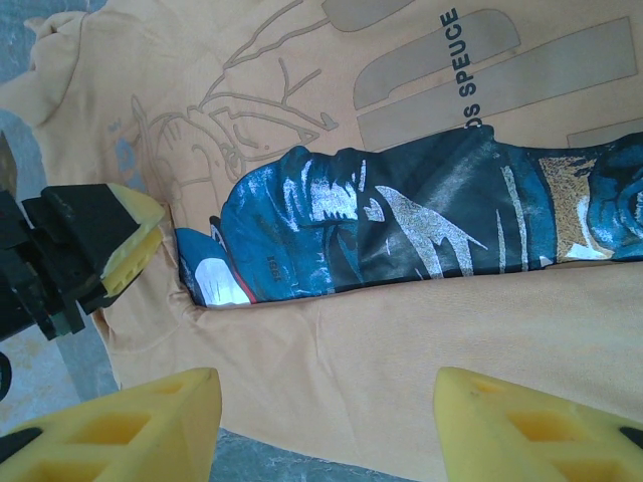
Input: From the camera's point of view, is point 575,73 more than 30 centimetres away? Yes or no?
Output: No
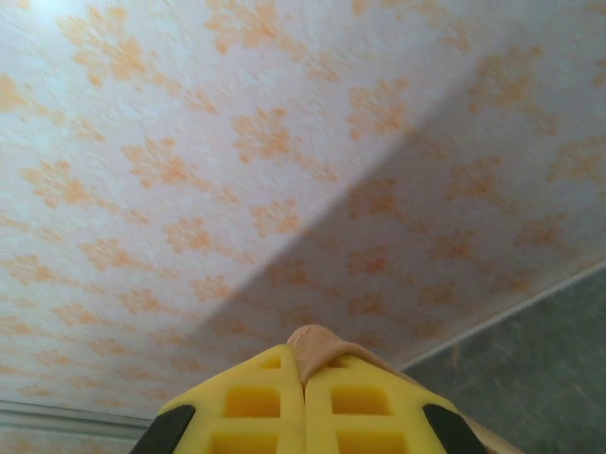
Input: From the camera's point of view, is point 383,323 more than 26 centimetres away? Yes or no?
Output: Yes
